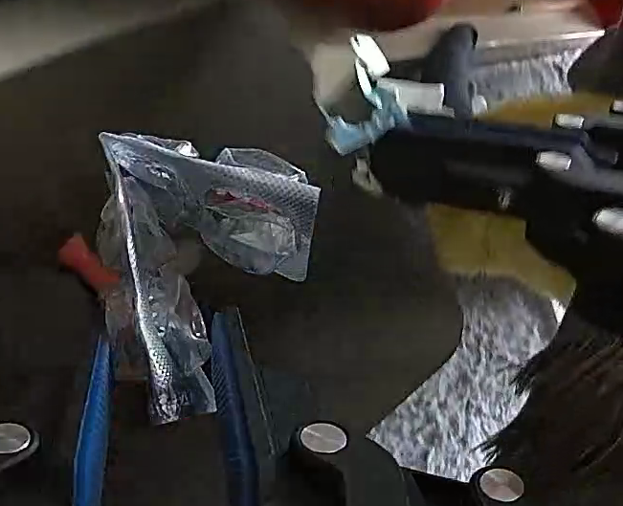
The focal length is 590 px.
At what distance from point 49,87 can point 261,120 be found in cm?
8.8

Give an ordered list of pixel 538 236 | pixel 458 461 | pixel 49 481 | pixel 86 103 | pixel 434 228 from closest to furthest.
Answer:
pixel 49 481 → pixel 538 236 → pixel 86 103 → pixel 434 228 → pixel 458 461

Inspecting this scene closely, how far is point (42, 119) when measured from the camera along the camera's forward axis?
0.194 meters

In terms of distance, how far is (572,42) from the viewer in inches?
29.50

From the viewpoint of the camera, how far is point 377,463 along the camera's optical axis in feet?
0.262

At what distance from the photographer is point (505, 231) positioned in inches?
16.59

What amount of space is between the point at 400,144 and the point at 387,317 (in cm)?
11.9

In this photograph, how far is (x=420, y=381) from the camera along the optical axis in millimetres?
244

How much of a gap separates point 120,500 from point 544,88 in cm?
72.4

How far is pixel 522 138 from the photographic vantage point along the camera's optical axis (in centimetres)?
12.9

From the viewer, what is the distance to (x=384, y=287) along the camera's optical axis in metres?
0.250

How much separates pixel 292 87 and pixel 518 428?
215 millimetres

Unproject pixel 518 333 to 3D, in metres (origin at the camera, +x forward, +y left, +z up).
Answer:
(0.601, -0.223, -0.088)

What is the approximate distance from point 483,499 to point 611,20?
888 mm

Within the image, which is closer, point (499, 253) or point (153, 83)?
point (153, 83)

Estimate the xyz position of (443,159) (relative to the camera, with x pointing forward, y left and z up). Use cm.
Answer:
(13.5, -3.1, 2.1)

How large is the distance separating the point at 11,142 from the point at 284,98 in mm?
117

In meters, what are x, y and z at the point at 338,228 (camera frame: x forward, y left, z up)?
(0.247, -0.011, 0.010)

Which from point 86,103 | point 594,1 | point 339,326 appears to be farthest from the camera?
point 594,1

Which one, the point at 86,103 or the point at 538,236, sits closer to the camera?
the point at 538,236

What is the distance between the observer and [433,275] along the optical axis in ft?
0.857

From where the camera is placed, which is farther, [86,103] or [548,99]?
[548,99]

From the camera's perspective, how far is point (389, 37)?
1.700 feet
